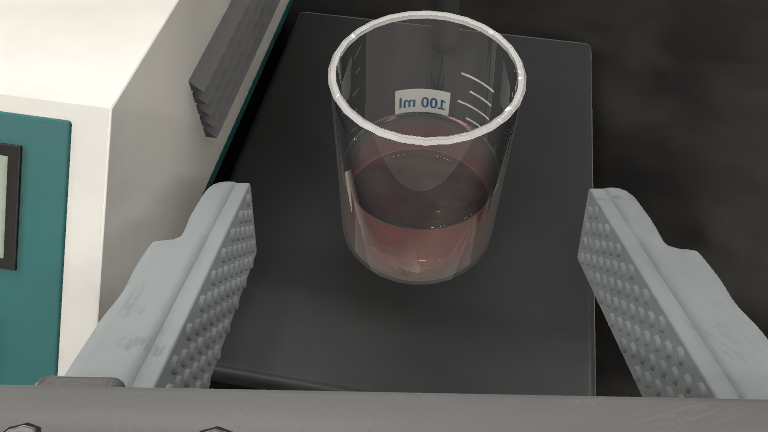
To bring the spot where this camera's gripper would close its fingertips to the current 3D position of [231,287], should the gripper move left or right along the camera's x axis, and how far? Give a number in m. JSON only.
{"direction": "left", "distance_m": 0.041}

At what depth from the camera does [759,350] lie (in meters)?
0.10

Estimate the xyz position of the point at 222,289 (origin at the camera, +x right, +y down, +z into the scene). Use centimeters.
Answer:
(-3.2, 1.5, 13.2)

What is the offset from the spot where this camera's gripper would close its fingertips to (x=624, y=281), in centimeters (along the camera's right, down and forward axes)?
(4.0, 1.2, -3.0)

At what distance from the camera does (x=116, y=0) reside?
0.19 m

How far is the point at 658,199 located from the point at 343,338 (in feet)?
0.44

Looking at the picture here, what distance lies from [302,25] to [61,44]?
0.461ft

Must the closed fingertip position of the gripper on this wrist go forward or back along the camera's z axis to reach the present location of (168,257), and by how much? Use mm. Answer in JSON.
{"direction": "back", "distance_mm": 37}

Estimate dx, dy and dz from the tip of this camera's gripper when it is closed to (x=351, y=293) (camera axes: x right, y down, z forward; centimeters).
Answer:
(-1.9, 2.4, 5.1)

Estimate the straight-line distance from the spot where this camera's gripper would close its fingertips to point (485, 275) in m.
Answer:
0.06

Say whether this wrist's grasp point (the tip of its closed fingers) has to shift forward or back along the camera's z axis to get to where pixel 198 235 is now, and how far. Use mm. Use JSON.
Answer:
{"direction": "back", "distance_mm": 29}

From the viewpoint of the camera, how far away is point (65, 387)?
77mm

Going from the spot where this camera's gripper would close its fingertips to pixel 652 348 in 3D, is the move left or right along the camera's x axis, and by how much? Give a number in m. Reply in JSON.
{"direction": "right", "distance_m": 0.039}

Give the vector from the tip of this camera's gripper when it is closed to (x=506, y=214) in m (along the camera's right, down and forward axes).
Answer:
(0.035, -0.002, 0.071)

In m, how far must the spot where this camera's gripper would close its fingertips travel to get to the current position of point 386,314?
0.06

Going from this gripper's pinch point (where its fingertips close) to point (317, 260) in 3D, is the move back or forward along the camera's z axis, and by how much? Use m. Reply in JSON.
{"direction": "forward", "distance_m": 0.059}

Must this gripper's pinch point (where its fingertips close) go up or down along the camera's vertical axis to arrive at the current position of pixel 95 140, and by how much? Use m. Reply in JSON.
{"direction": "up", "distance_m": 0.020}

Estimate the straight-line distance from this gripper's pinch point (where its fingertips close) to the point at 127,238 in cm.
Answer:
7.9

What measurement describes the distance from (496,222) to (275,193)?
0.08 meters

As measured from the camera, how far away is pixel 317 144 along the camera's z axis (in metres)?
0.26
